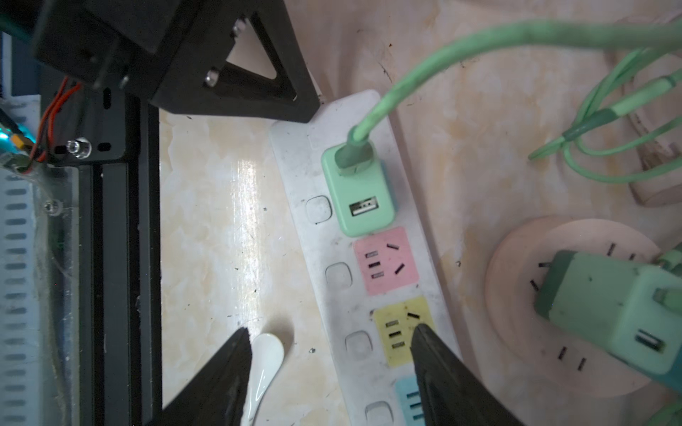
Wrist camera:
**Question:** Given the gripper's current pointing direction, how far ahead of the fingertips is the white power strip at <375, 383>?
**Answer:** 0.023 m

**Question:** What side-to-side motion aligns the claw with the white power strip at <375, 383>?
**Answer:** right 0.029 m

